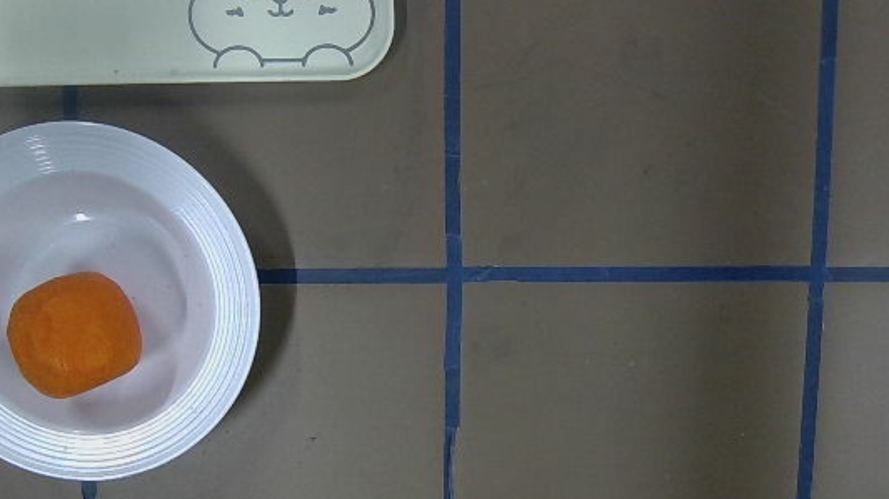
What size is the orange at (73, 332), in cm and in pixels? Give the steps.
Real size: about 6.9 cm
Edge pixels: (15, 356), (131, 310)
Size in pixels = sqrt((131 - 15)^2 + (356 - 310)^2) = 125 px
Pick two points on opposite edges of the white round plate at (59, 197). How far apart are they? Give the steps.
Real size: about 22.0 cm
Edge pixels: (80, 122), (80, 478)
Size in pixels = 478 - 122 = 356 px
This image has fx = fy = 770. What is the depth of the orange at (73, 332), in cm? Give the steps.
Depth = focal length * real size / size in pixels = 770 * 6.9 / 125 = 42.5 cm
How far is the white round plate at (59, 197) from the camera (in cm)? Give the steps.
Depth = focal length * real size / size in pixels = 770 * 22.0 / 356 = 47.6 cm
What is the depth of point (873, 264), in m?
0.50
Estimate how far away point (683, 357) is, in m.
0.51
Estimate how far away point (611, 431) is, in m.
0.51
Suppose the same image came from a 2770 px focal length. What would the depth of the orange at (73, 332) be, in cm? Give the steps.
Depth = focal length * real size / size in pixels = 2770 * 6.9 / 125 = 152.9 cm
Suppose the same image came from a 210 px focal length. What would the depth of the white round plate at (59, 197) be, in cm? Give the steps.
Depth = focal length * real size / size in pixels = 210 * 22.0 / 356 = 13.0 cm
